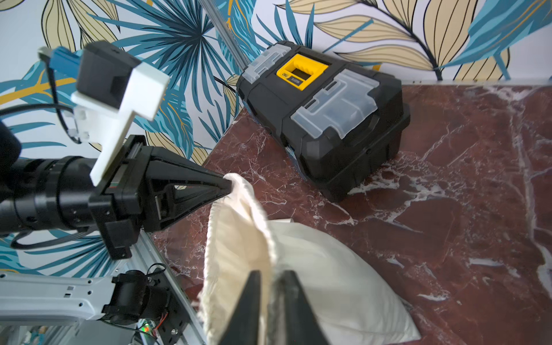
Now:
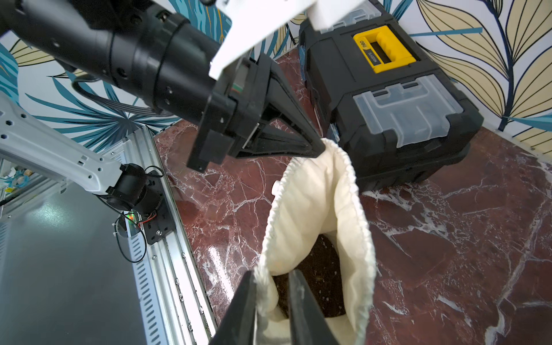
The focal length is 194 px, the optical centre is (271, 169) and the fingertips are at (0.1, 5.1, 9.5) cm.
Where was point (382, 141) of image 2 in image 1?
[326, 140]
